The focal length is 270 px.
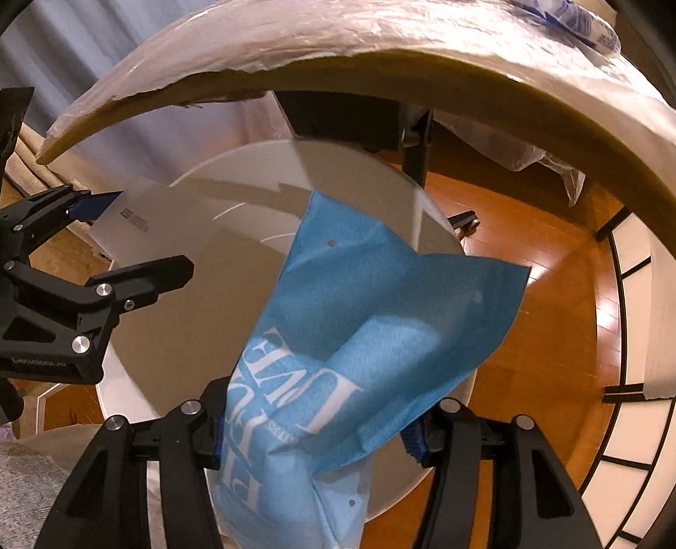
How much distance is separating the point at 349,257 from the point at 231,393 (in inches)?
2.33

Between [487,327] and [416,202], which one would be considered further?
[416,202]

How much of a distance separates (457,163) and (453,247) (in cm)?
101.5

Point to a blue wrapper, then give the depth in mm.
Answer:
(355, 345), 69 mm

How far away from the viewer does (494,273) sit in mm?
69

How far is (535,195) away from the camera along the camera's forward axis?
0.85 m

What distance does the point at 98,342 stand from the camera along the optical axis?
0.06 metres

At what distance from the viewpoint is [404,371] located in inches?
2.55

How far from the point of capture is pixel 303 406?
0.208 ft

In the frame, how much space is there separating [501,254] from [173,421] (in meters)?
0.98

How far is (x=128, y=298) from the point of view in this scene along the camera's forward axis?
8.3cm

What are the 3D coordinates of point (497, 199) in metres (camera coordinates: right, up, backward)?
(0.606, 0.291, -0.872)

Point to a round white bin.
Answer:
(228, 274)

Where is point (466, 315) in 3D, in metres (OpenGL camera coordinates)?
(0.036, -0.011, -0.068)

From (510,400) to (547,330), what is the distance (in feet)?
0.86

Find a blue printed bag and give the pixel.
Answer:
[368,323]

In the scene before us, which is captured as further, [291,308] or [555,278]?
[555,278]

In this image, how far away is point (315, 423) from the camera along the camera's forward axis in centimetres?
6.1

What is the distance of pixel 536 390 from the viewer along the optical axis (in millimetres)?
623
